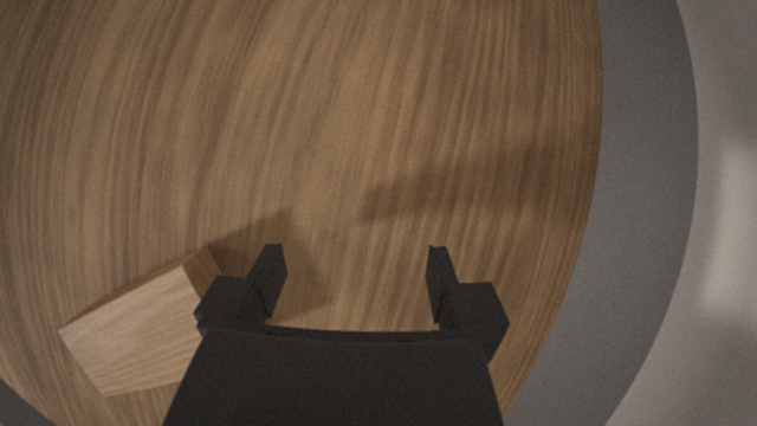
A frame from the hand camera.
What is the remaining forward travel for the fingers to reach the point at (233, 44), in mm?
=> 57
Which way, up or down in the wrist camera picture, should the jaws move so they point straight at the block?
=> down
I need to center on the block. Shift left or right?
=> left
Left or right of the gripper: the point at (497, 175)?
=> right
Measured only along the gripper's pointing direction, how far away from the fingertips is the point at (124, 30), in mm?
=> 46
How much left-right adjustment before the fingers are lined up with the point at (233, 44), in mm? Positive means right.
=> -71
